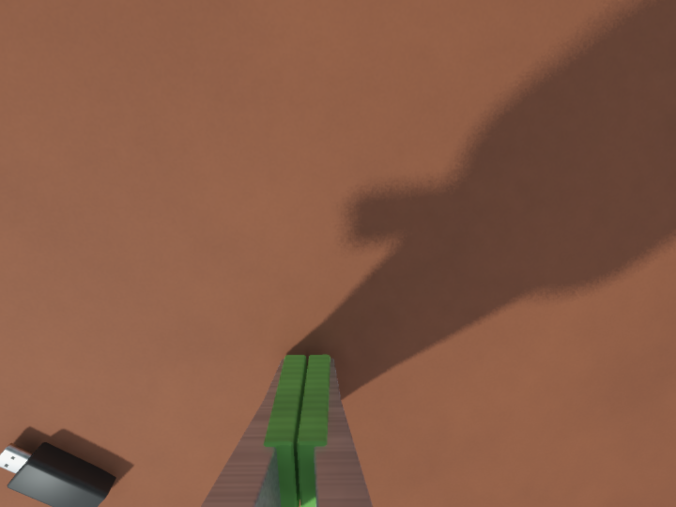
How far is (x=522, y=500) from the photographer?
14.5 centimetres

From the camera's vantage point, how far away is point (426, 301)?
0.11 m

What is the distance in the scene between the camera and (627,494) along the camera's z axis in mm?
151

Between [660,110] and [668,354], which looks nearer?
[660,110]

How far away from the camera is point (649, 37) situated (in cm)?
9.0

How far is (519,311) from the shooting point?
0.11m

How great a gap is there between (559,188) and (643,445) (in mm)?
116

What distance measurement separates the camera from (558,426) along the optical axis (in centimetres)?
13.3

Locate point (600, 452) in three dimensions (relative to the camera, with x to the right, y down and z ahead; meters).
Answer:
(0.101, 0.076, 0.140)

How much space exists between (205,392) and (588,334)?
124mm

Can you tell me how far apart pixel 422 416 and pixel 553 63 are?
0.363ft

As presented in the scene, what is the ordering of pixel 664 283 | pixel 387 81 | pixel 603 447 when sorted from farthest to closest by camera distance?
1. pixel 603 447
2. pixel 664 283
3. pixel 387 81

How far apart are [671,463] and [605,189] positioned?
12.6 centimetres

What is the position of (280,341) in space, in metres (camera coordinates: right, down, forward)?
(-0.017, 0.026, 0.108)

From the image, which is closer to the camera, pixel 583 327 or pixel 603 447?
pixel 583 327

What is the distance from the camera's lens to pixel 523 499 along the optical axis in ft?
0.47

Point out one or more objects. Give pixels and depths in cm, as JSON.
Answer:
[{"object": "plug", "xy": [55, 476], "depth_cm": 10.7}]

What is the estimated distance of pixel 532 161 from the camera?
98 mm
